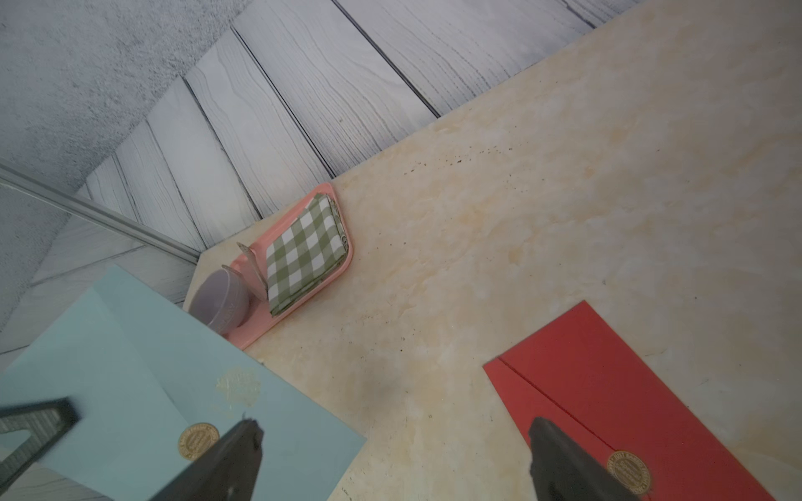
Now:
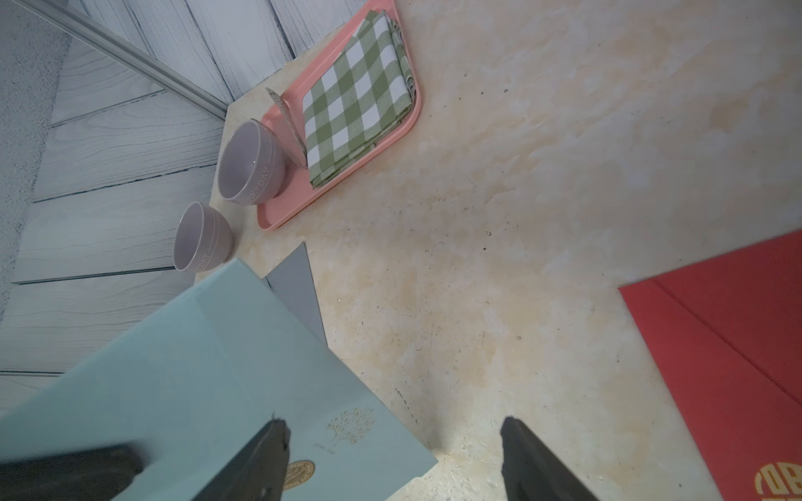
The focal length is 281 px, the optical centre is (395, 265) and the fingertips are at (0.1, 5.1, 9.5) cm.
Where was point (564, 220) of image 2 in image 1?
[446, 323]
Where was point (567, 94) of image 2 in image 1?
[438, 246]
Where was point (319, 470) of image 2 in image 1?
out of view
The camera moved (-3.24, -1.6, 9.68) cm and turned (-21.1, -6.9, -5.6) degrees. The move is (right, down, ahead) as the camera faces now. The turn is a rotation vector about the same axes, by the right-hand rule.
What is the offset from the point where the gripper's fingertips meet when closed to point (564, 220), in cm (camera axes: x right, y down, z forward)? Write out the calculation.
Same point in image 1: (446, 323)
Lens distortion: small
Corrected for the turn = (446, 323) rotated by (21.1, 6.9, 5.6) degrees = (481, 225)
Parallax in x = 481 - 564 = -83 px
Pixels from centre = 481 - 395 = 86 px
Depth = (focal length × move right - pixels from centre × move ahead) / parallax = (281 × (-3.24) - 86 × 9.68) / (-83) = (-910.44 - 832.48) / (-83) = -1742.92 / (-83) = 21.0 cm
Right of the camera ≈ 12.7 cm
Down from the camera ≈ -3.2 cm
From the fingertips = (right, down, depth) - fingertips = (12.7, -3.2, 21.0) - (0.1, 5.1, 9.5) = (12.6, -8.3, 11.5) cm
Between the fingers? no
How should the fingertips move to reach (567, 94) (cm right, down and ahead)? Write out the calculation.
Same point in image 1: (438, 246)
Lens distortion: small
Corrected for the turn = (438, 246) rotated by (21.1, 6.9, 5.6) degrees = (487, 139)
Parallax in x = 487 - 567 = -80 px
Pixels from centre = 487 - 395 = 92 px
Depth = (focal length × move right - pixels from centre × move ahead) / parallax = (281 × (-3.24) - 92 × 9.68) / (-80) = (-910.44 - 890.56) / (-80) = -1801 / (-80) = 22.5 cm
Right of the camera ≈ 13.8 cm
Down from the camera ≈ -12.8 cm
From the fingertips = (right, down, depth) - fingertips = (13.8, -12.8, 22.5) - (0.1, 5.1, 9.5) = (13.7, -17.9, 13.0) cm
Between the fingers? no
